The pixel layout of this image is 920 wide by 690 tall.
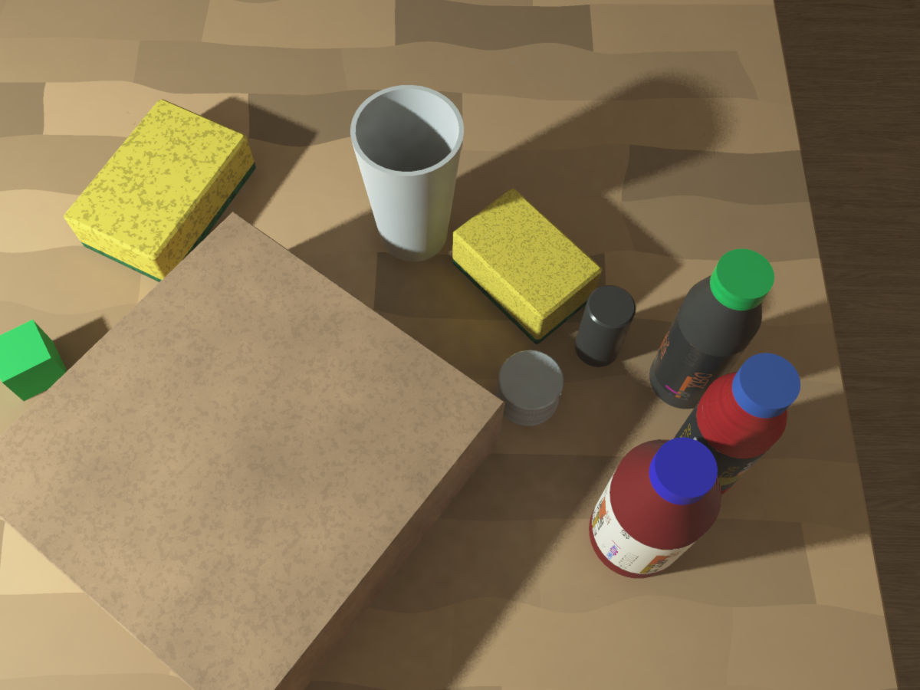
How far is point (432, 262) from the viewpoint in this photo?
24.70 inches

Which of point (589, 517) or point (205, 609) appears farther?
point (589, 517)

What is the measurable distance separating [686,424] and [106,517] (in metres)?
0.325

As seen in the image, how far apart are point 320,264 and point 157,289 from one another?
0.403ft

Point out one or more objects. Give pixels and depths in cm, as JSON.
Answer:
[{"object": "cylinder", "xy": [604, 325], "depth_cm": 54.1}, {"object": "sponge", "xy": [524, 265], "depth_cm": 58.1}]

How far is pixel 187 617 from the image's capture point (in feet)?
1.504

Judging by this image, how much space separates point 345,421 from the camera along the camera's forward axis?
0.505 meters

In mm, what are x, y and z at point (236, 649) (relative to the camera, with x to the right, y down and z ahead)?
(-112, 153, 452)

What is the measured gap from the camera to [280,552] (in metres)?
0.473

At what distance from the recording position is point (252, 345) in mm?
524

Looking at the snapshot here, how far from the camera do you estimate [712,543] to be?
21.49 inches

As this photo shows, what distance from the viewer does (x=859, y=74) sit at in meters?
1.713

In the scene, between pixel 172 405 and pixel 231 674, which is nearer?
pixel 231 674

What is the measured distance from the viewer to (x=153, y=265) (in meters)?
0.592

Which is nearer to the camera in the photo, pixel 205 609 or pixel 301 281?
pixel 205 609

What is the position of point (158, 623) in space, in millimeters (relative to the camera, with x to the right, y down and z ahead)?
(-153, 142, 457)

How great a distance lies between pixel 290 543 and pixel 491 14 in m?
0.464

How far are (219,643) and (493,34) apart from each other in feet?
1.641
